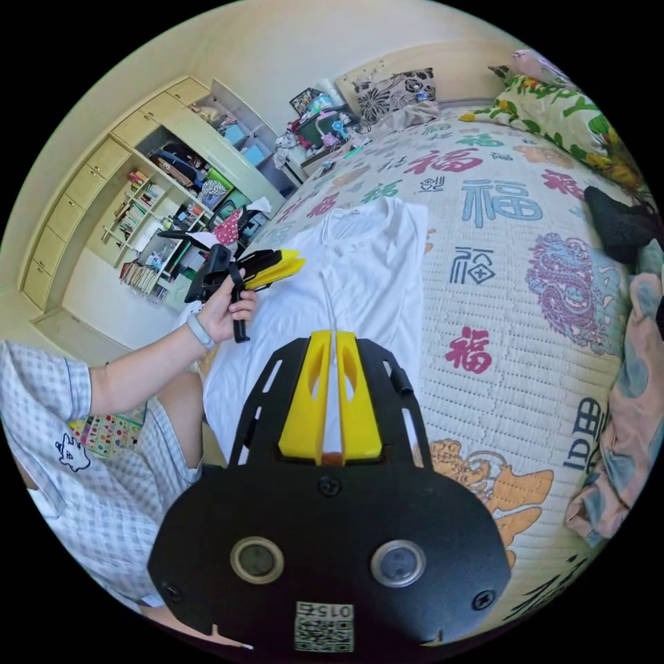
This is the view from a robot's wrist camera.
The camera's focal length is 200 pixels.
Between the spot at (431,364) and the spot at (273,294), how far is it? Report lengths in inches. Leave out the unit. 14.6
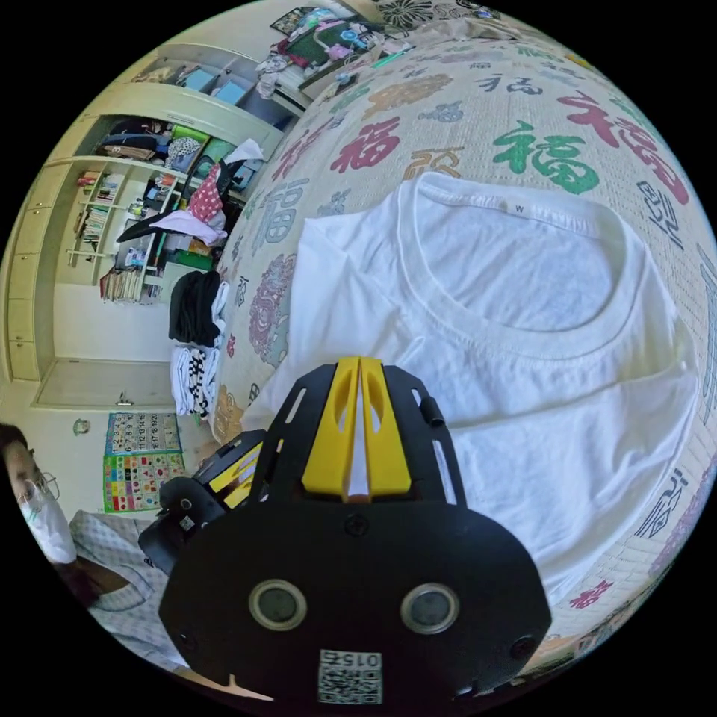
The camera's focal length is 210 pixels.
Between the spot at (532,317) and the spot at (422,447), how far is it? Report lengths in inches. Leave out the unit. 4.0
